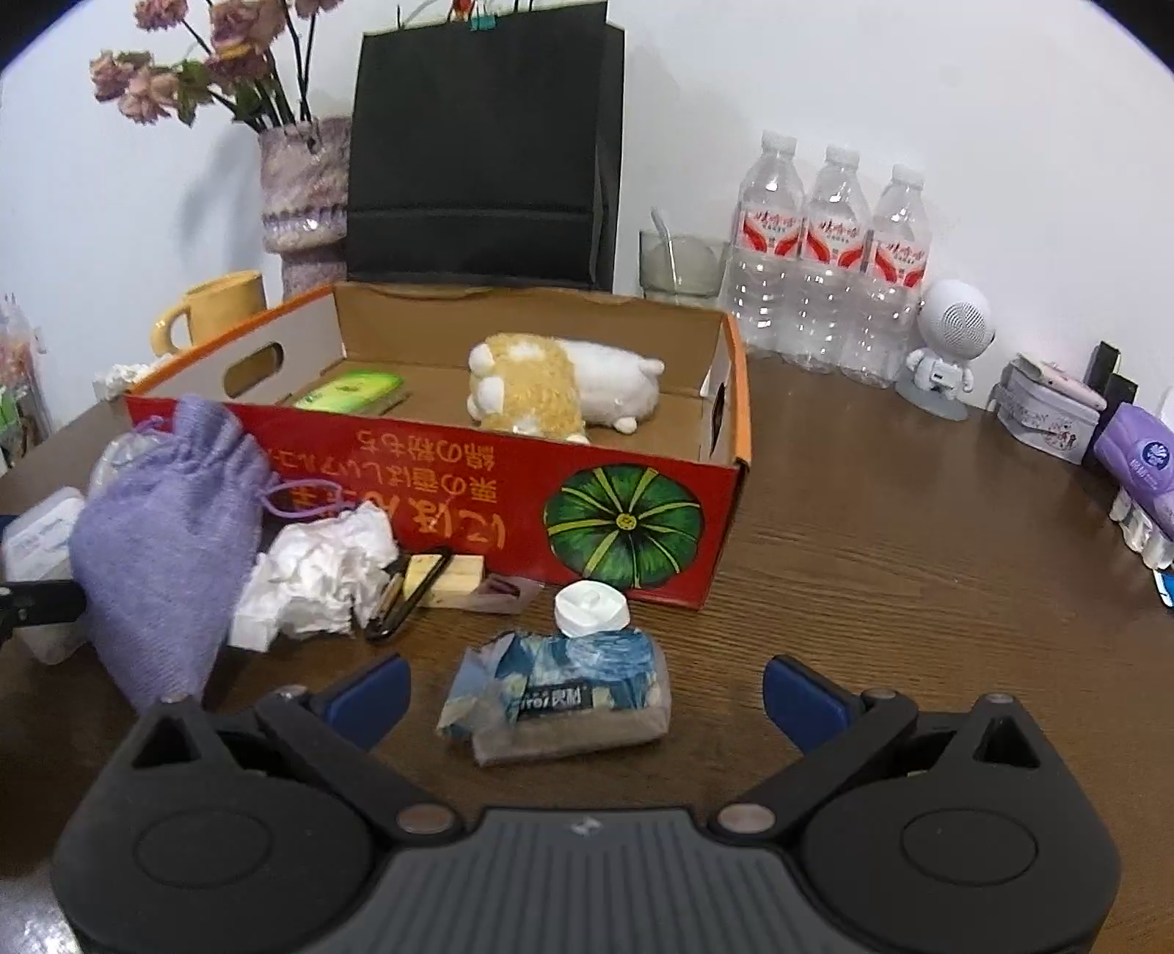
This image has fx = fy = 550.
(1) To be placed on the blue wet-wipe pack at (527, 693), does the plush toy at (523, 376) have to go down or up in the frame?
Solution: Down.
(2) Which is true of the plush toy compared with the blue wet-wipe pack: it is farther from the camera, or it is closer to the camera?
Solution: Farther.
(3) To be at the plush toy, must the red cardboard box at (637, 511) go farther from the camera or closer to it?
Solution: Farther.
